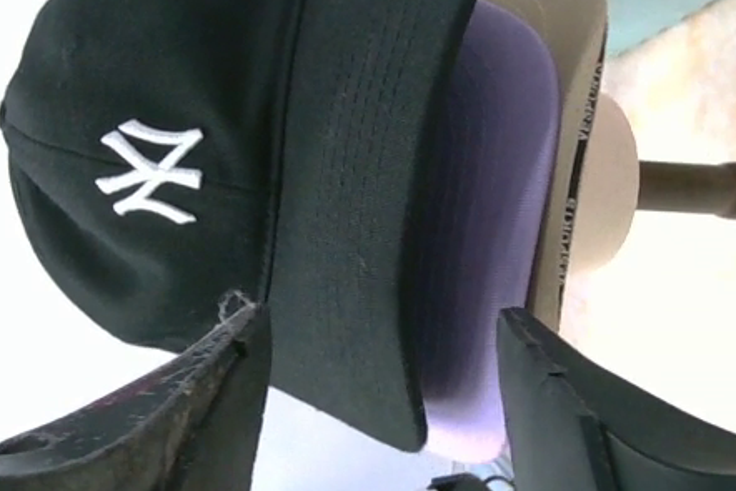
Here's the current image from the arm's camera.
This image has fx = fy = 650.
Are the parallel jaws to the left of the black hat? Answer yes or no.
No
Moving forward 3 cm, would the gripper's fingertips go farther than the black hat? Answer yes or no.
No
